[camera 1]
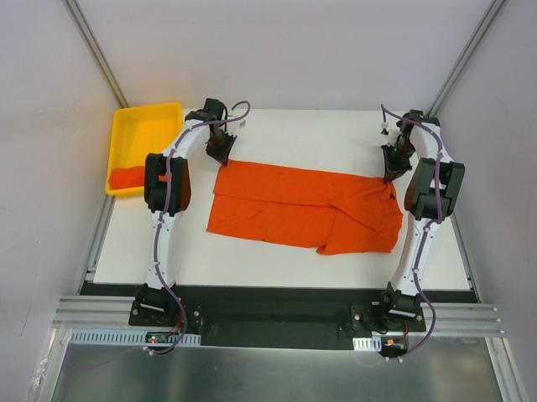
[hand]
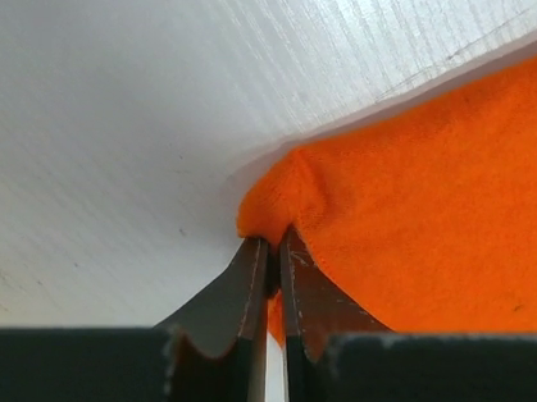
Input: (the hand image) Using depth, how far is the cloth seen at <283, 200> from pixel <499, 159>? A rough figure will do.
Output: 6 cm
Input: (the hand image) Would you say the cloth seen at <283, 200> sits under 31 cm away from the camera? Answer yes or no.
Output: yes
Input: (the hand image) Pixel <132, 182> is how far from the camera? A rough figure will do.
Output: 14 cm
